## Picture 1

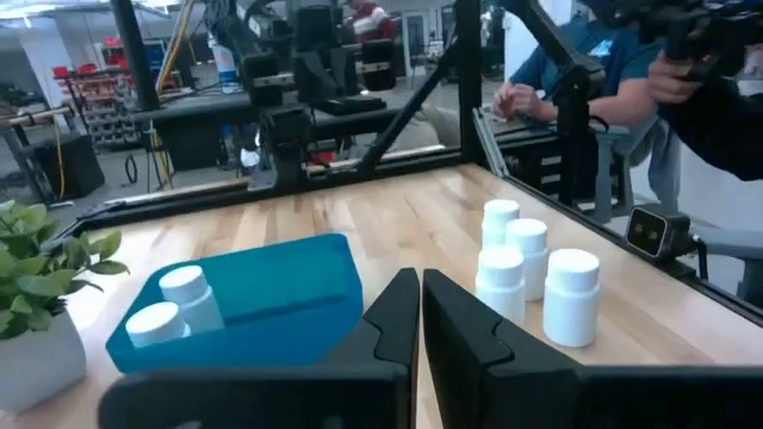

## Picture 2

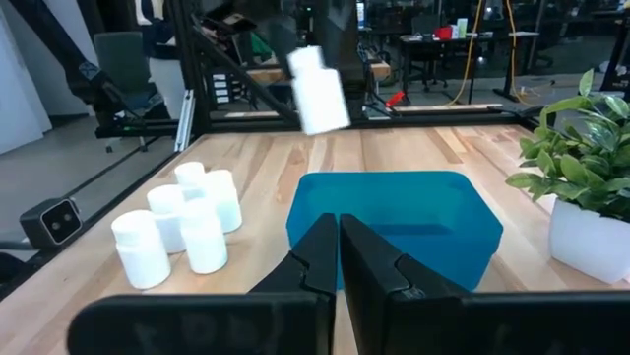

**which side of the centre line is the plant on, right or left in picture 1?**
left

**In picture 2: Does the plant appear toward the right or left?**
right

